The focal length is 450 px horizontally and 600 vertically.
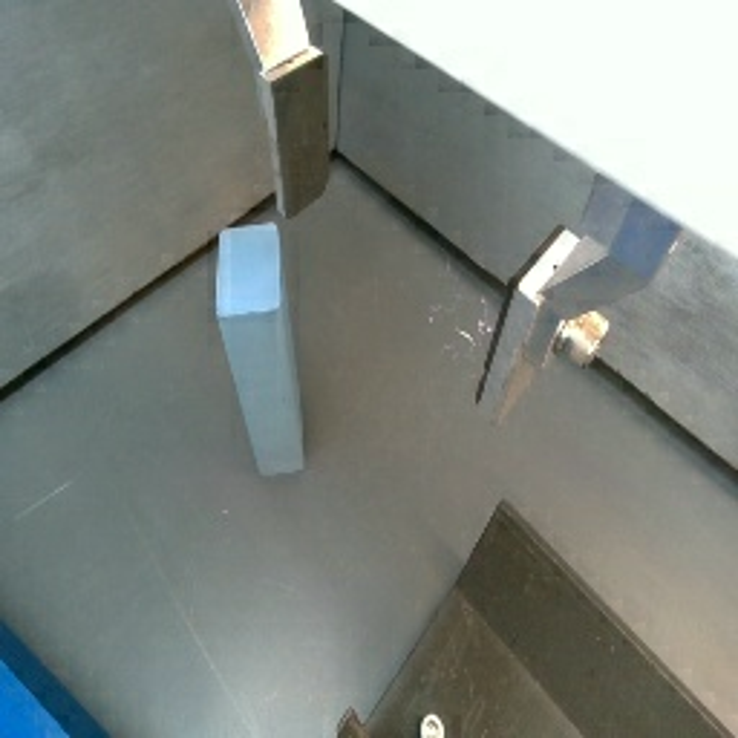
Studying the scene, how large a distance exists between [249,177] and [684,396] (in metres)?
0.315

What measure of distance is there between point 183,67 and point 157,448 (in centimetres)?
20.4

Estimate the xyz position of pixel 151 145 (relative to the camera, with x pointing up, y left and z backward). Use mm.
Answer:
(118, 145, -311)

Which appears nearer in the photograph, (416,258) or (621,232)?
(621,232)

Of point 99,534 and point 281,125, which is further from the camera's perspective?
point 99,534

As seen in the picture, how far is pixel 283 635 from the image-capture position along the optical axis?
0.711 feet

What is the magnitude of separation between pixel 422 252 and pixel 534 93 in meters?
0.275

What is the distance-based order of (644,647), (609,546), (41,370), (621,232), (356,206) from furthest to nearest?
(356,206) → (41,370) → (609,546) → (644,647) → (621,232)

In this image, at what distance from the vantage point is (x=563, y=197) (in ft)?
0.959

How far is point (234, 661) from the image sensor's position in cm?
21.1

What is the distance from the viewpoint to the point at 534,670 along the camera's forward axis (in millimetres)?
202

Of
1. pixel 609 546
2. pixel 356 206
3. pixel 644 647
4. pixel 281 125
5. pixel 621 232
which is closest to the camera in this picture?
pixel 621 232

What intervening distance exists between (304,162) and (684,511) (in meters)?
0.245

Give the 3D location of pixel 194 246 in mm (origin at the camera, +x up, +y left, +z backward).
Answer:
(70, 123, -334)

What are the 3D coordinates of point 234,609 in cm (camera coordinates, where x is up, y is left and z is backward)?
(-8.8, 6.2, -22.2)

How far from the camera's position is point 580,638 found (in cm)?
19.0

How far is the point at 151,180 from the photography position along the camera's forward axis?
31.3 centimetres

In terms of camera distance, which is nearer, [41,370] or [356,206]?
[41,370]

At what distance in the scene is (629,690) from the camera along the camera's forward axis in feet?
0.594

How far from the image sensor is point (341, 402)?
27.9 cm

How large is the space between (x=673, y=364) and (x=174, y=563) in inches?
11.50

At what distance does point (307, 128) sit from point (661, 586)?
0.237m

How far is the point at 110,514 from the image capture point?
244mm
